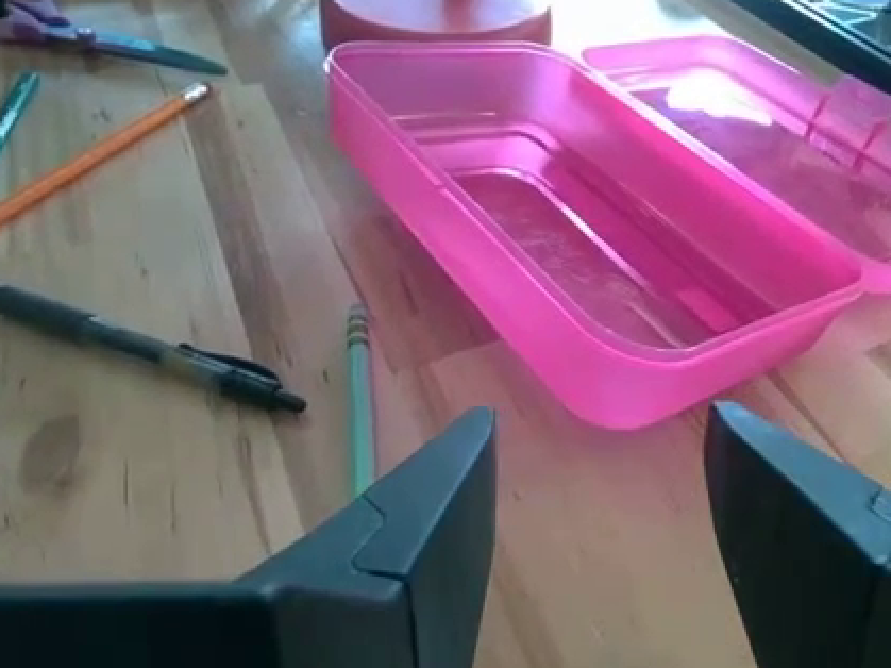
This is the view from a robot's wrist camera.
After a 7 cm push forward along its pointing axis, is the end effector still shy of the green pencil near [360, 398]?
yes
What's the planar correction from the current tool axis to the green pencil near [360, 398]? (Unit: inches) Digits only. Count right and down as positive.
(-2.8, 2.1)
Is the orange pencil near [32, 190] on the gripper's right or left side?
left
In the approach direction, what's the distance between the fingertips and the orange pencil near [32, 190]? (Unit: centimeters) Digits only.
19.9
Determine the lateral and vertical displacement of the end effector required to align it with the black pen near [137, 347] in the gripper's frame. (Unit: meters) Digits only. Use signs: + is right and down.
(-0.149, 0.039)
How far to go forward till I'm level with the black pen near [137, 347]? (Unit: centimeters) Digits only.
12.4
